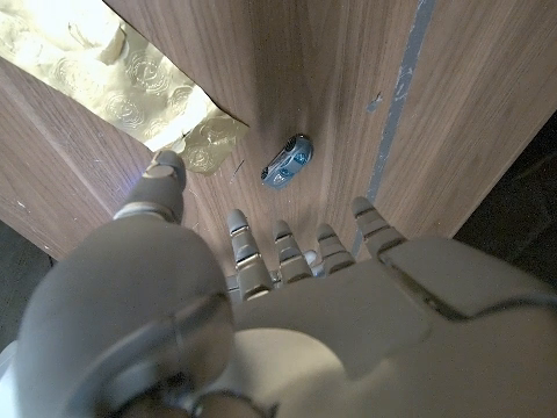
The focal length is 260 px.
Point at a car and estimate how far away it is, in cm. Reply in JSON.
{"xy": [283, 161], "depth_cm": 30.5}
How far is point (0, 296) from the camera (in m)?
1.00
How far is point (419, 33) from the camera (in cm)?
24.6
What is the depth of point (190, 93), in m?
0.24
